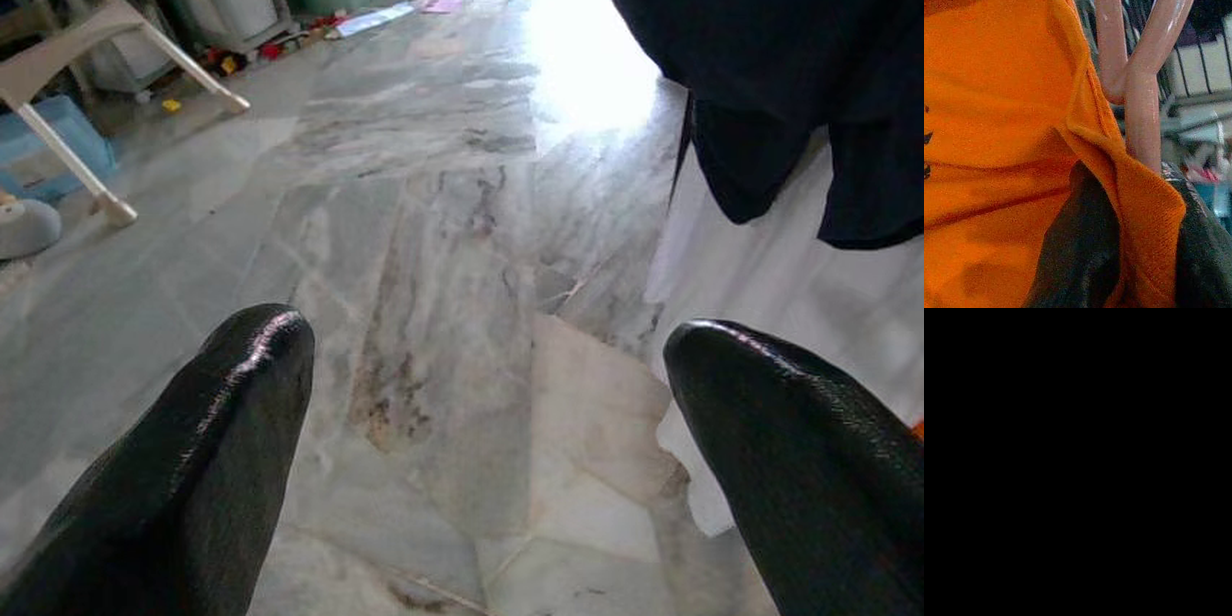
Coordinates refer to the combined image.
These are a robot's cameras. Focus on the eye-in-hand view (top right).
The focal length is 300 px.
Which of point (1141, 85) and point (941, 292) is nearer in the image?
point (1141, 85)

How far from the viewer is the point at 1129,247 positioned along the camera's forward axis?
0.197ft

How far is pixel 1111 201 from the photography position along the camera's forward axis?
61 mm

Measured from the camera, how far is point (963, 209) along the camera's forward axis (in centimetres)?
11.8

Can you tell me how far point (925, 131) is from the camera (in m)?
0.14

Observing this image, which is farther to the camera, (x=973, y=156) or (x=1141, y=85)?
(x=973, y=156)

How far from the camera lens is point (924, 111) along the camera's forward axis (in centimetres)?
14.1

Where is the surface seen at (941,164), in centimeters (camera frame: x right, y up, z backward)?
(-5.7, -0.4, -12.7)

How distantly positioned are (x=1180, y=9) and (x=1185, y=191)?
0.04m

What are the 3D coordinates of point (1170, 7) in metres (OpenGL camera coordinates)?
(0.020, 0.032, -0.064)

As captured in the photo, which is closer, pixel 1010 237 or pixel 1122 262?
pixel 1122 262

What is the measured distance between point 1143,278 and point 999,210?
72 millimetres

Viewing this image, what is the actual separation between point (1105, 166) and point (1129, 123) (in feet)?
0.04

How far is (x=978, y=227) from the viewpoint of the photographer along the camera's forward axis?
118 millimetres

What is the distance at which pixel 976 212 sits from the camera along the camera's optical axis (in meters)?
0.12

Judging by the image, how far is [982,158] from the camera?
0.374ft
